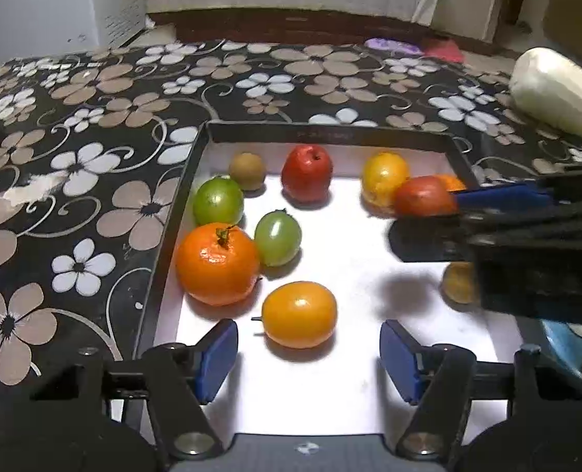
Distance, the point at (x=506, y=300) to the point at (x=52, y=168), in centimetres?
32.9 centimetres

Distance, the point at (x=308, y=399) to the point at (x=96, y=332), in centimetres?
11.7 centimetres

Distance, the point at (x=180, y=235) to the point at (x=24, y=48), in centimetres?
196.0 centimetres

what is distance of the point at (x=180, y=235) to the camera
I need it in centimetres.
Close to 19.8 centimetres.

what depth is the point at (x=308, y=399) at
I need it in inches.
The camera is 6.5 inches from the point at (x=308, y=399).

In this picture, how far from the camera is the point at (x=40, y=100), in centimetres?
That's 36.6 centimetres.

